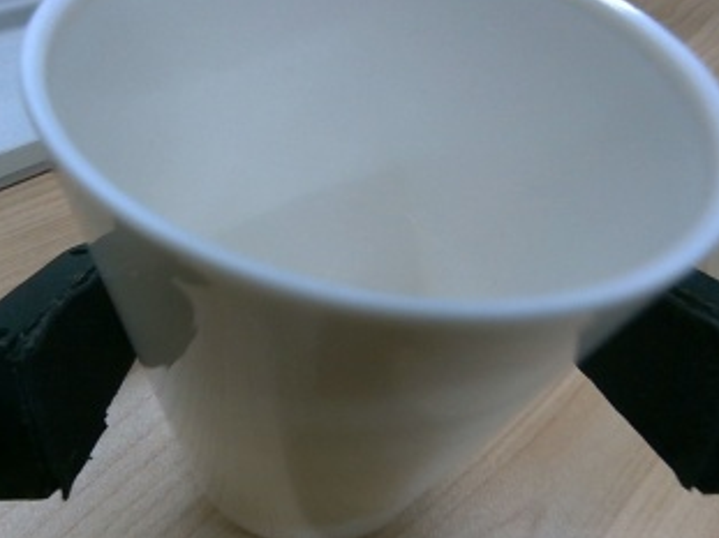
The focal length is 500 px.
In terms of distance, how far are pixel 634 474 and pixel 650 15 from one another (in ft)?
1.075

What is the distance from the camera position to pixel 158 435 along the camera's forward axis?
127 millimetres

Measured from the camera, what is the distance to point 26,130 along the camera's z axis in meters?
0.166

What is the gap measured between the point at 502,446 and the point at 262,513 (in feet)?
0.253

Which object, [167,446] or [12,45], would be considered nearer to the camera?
[167,446]

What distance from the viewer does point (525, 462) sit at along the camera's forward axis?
139 millimetres

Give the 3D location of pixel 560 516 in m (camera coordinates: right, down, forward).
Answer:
(0.051, 0.064, 0.132)

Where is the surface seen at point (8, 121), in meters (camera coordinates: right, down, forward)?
(-0.124, -0.052, 0.167)

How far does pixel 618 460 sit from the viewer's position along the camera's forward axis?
0.473 ft

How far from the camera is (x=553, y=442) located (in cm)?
14.4

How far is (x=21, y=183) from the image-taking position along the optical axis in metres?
0.169

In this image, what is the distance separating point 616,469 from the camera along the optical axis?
0.467 ft

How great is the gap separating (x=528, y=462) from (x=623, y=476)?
0.026m

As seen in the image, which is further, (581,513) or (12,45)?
(12,45)

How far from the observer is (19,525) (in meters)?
0.109

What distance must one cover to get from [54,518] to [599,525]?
13.4 cm
